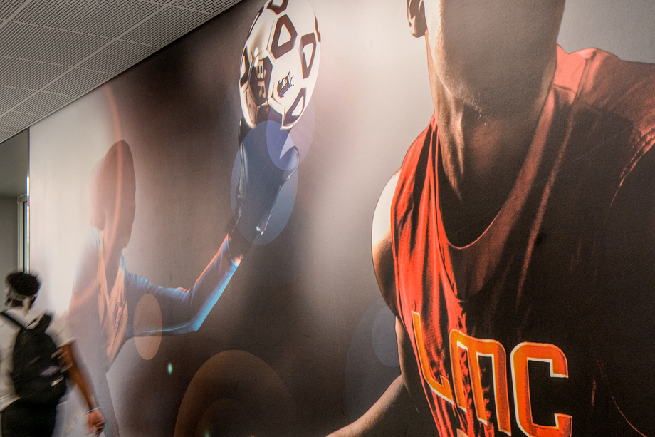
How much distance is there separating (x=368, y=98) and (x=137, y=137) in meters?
2.22

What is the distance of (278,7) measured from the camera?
4.42 m

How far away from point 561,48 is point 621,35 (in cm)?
21

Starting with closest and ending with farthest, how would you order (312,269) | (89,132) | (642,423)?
(642,423), (312,269), (89,132)

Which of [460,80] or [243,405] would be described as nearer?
[460,80]

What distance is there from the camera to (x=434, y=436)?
3.31m

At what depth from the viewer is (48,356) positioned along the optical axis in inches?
190

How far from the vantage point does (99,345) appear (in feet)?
19.0

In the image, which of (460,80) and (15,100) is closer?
(460,80)

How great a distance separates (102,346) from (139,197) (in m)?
1.08

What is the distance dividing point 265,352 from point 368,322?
77 cm

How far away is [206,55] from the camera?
4.93m

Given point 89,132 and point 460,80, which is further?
point 89,132

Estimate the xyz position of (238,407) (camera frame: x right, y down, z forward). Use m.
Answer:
(-0.45, 0.95, 4.41)

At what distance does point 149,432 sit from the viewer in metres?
5.14

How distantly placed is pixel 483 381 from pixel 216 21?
264 centimetres

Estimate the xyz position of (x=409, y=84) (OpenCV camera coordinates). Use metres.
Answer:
(0.31, -0.53, 3.60)

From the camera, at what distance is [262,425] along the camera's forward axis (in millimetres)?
4232

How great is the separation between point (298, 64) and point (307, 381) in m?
1.48

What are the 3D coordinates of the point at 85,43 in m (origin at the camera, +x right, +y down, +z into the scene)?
(-1.43, -1.03, 5.17)

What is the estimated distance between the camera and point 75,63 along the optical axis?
18.1 ft

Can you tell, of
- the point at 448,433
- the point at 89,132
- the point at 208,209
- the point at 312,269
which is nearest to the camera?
the point at 448,433

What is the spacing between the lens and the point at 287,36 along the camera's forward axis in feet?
14.2
